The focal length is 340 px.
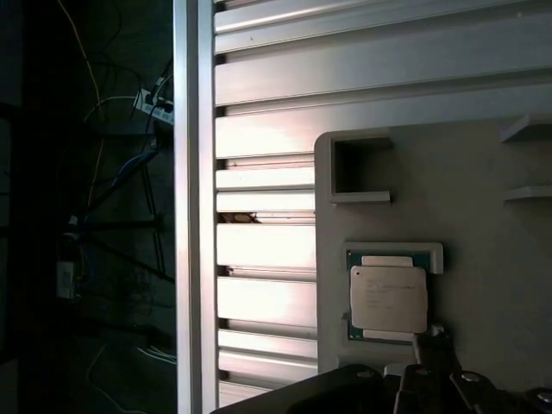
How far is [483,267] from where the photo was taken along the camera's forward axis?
0.182 metres

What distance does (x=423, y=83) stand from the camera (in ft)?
0.721

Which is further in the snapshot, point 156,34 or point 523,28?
point 156,34

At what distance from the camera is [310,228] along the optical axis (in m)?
0.235

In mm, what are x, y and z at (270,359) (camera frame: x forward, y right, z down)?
(238, -4, 103)

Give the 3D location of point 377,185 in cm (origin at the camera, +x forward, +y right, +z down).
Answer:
(19.5, 5.8, -1.5)

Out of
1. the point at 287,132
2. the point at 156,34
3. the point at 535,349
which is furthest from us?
the point at 156,34

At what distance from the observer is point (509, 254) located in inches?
7.06

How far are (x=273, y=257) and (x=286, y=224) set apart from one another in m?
0.025

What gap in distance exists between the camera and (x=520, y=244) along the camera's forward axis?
0.586 feet

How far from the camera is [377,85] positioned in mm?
227

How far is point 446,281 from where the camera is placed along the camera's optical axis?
0.185 m

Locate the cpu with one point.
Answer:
(388, 297)

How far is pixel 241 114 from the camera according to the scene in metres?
0.249

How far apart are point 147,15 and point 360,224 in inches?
49.71

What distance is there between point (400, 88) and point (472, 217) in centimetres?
9.6

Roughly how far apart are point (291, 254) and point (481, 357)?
124 mm
